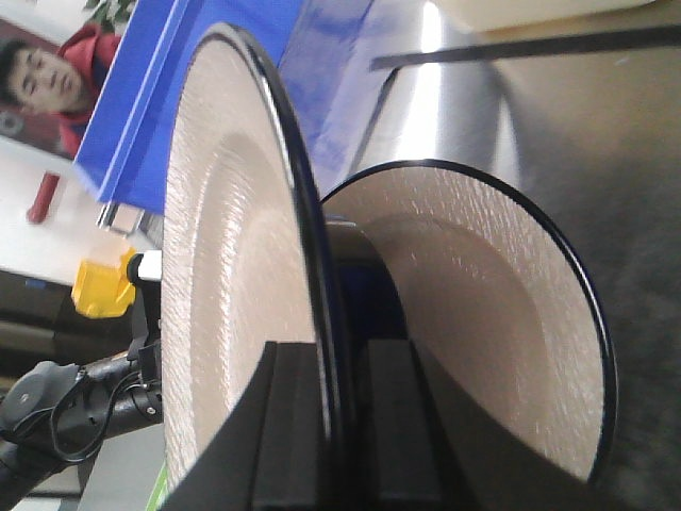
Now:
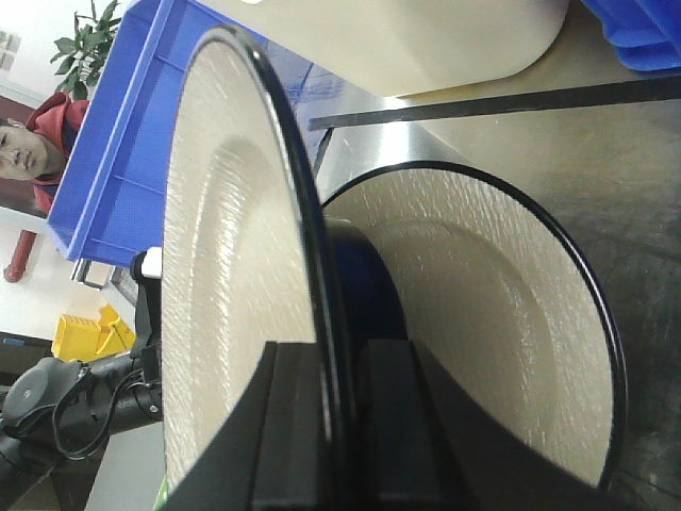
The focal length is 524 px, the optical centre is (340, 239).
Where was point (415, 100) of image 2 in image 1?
[508, 34]
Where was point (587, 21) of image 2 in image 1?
out of view
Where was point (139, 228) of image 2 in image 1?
hidden
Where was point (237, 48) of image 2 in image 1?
moved
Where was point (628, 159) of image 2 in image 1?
out of view
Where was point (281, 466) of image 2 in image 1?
on the gripper
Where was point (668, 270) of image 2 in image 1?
out of view
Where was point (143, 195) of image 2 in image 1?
hidden
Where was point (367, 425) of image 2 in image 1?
on the gripper
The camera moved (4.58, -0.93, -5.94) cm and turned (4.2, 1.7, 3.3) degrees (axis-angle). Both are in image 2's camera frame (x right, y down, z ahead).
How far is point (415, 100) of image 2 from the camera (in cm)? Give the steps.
In image 1: (508, 34)
Lens distortion: small
Corrected for the turn = (508, 34) rotated by (-4.2, -1.7, -3.3) degrees = (476, 70)
Disparity in x = 476 − 415 = 61 px
Pixels from centre = 476 − 340 = 136 px
Depth = (focal length × move right − pixels from centre × move ahead) ÷ disparity = (524 × 4.58 − 136 × (-5.94)) ÷ 61 = (2399.92 − (-807.84)) ÷ 61 = 3207.76 ÷ 61 = 52.6 cm
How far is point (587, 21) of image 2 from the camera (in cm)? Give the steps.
In image 1: out of view, so can't triangulate
Depth ≈ 38.9 cm
